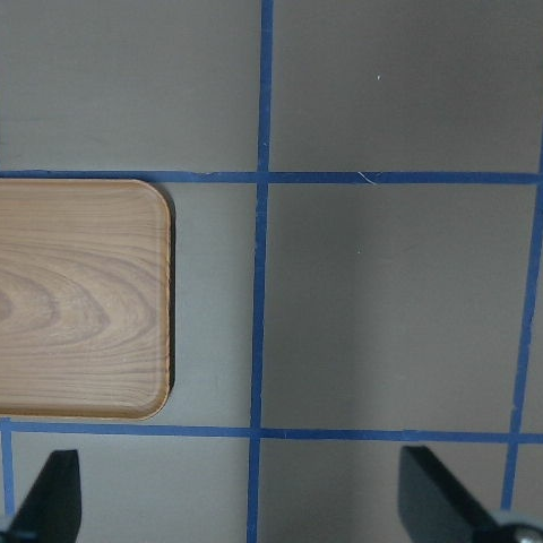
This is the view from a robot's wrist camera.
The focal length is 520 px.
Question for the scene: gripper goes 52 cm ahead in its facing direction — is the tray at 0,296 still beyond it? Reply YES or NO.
NO
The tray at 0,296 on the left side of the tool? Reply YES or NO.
YES
